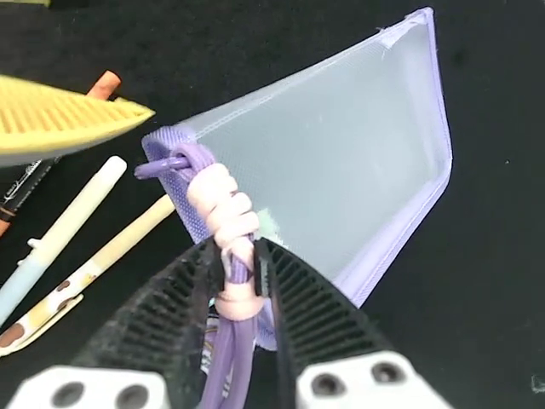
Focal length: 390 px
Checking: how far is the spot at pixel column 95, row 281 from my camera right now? 0.232 m.
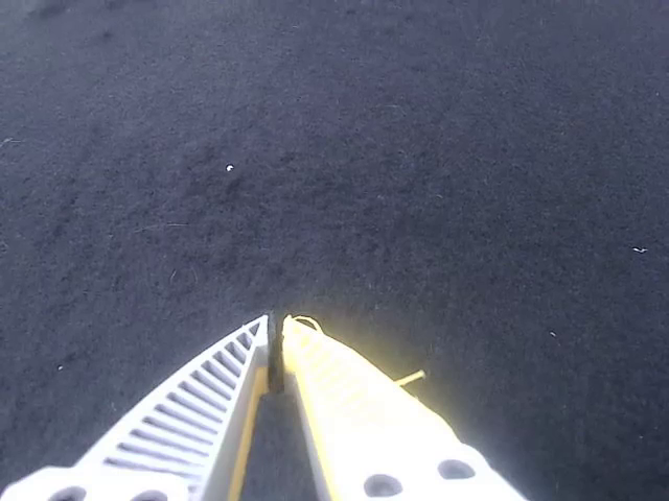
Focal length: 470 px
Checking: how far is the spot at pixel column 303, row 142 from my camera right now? 0.251 m.
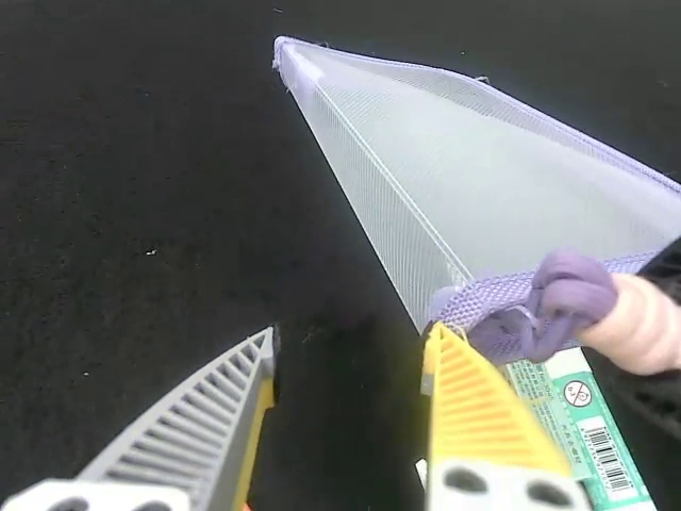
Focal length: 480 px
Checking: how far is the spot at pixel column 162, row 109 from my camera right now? 0.283 m.
